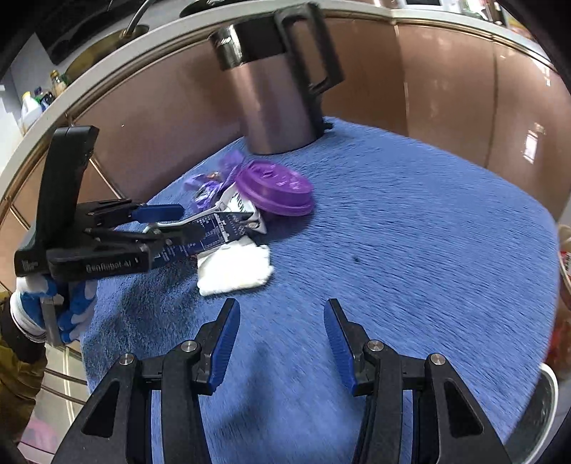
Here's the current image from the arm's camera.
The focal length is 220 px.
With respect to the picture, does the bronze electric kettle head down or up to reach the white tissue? Down
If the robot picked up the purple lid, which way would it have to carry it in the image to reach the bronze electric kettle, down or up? Up
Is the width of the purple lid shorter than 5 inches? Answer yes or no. Yes
